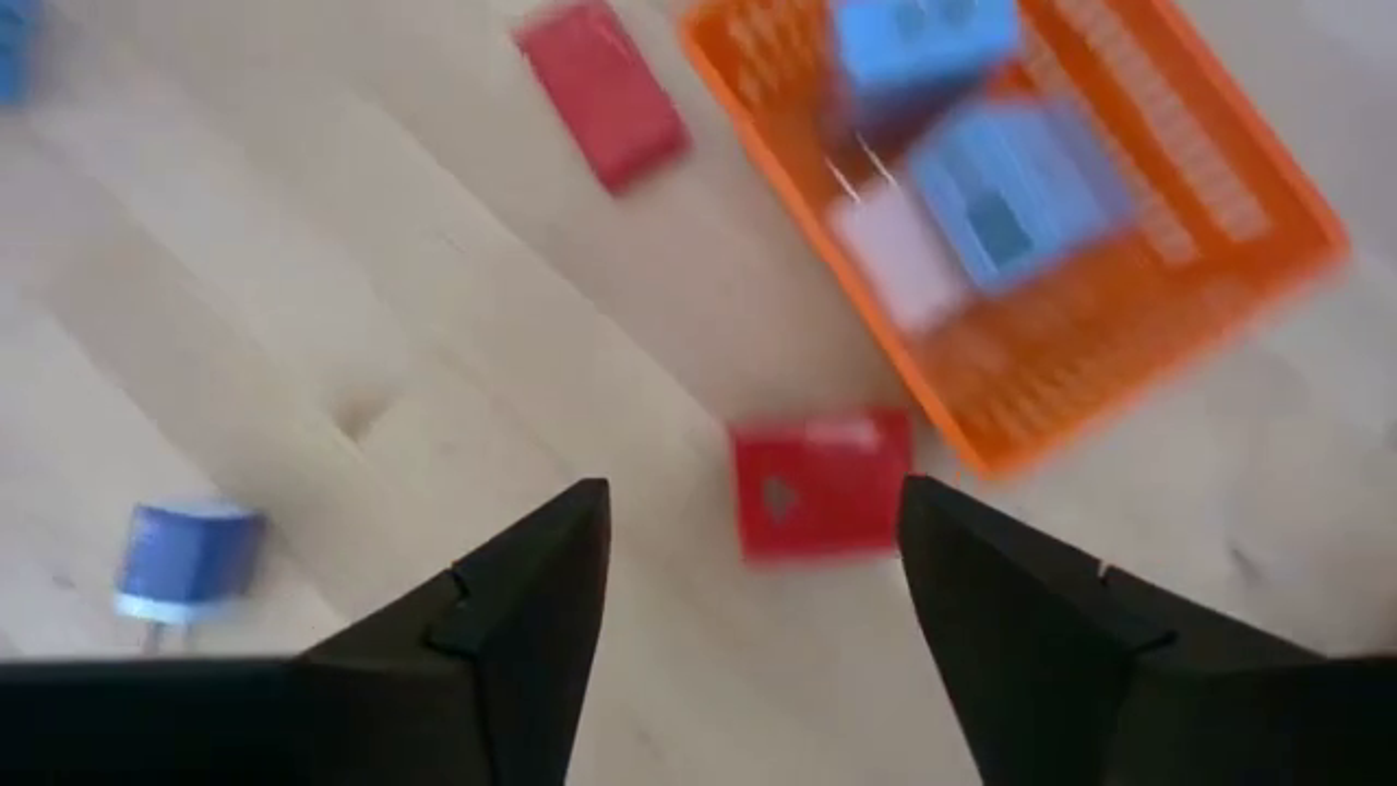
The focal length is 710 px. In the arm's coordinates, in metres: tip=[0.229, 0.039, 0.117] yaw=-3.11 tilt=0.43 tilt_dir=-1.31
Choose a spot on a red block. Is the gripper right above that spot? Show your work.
Red block: at (819, 485)
Going straight down, the gripper lands at: (767, 471)
Offset right in the picture ≈ 0.016 m
Offset up in the picture ≈ -0.005 m
Picture right, in the arm's axes = (cos(yaw), sin(yaw)) = (cos(-3.11), sin(-3.11)) = (-1.000, -0.032)
Picture up, in the arm's axes = (-sin(yaw), cos(yaw)) = (0.032, -1.000)
Move = offset right × picture right + offset up × picture up = 0.016 × (-1.000, -0.032) + (-0.005) × (0.032, -1.000) = (-0.016, 0.004) m
New position = tip + move = (0.229, 0.039) + (-0.016, 0.004) = (0.213, 0.043) m
Distance to move = √((-0.016)² + 0.004²) = 0.016 m
Lined up (within 0.02 m)? 0.016 < 0.02, so yes
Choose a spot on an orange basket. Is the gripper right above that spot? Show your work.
Orange basket: at (1027, 208)
Going straight down, the gripper lands at: (767, 471)
Offset right in the picture ≈ 0.070 m
Offset up in the picture ≈ 0.072 m
Picture right, in the arm's axes = (cos(yaw), sin(yaw)) = (cos(-3.11), sin(-3.11)) = (-1.000, -0.032)
Picture up, in the arm's axes = (-sin(yaw), cos(yaw)) = (0.032, -1.000)
Move = offset right × picture right + offset up × picture up = 0.070 × (-1.000, -0.032) + 0.072 × (0.032, -1.000) = (-0.068, -0.074) m
New position = tip + move = (0.229, 0.039) + (-0.068, -0.074) = (0.161, -0.035) m
Distance to move = √((-0.068)² + (-0.074)²) = 0.100 m
Lined up (within 0.02 m)? 0.100 ≥ 0.02, so no
